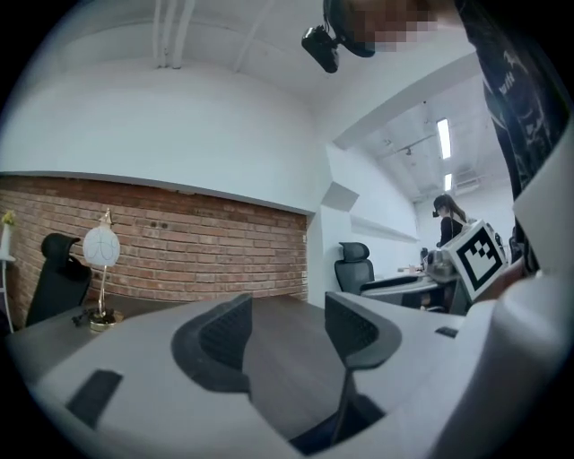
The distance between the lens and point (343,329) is 0.070 m.
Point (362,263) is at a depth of 1.011 m.
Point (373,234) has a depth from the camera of 1.798 m.
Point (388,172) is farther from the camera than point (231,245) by 1.734 m.
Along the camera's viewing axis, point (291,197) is 0.967 m out.
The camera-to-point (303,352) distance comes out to 0.305 m.
